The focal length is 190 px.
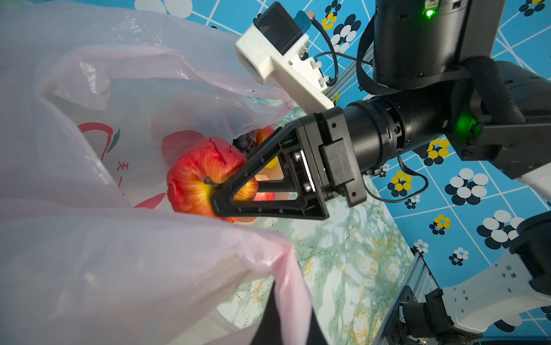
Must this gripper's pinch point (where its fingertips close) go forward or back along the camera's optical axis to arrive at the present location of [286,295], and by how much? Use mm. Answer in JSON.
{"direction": "back", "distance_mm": 24}

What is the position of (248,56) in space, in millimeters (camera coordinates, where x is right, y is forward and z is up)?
(-29, 140, 70)

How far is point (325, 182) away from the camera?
128 millimetres

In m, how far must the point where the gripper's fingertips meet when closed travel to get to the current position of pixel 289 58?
0.132

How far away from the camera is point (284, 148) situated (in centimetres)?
12.9

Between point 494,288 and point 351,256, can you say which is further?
point 351,256

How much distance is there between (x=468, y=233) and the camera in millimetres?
636

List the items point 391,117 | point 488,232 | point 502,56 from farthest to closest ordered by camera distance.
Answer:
point 488,232 → point 502,56 → point 391,117

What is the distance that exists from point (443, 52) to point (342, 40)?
68.8cm

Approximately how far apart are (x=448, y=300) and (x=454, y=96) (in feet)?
1.506

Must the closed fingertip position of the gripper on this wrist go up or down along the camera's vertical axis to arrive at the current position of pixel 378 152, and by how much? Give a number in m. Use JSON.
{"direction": "up", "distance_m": 0.056}

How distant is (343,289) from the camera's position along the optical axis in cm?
41.7

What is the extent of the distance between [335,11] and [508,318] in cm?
76.0

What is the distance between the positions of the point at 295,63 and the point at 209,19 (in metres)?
0.434

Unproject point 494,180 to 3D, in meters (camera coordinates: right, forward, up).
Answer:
(0.630, 0.587, -0.062)

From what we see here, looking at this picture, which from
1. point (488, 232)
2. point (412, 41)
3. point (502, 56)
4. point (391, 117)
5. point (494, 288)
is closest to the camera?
point (412, 41)

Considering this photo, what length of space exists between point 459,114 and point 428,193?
27.15 inches

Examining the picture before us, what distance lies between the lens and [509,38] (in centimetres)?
54.9

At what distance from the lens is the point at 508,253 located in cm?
32.0

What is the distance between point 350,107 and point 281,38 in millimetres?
72

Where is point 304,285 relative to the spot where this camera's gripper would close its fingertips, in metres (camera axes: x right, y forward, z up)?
(0.007, -0.019, 0.005)

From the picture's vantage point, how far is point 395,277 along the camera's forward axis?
1.842 feet

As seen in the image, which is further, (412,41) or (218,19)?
(218,19)

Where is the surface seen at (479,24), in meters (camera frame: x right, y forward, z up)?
(0.117, 0.117, 0.077)

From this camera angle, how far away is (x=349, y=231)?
53.0cm

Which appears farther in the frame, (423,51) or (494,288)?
(494,288)

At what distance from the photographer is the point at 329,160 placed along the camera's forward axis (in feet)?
0.407
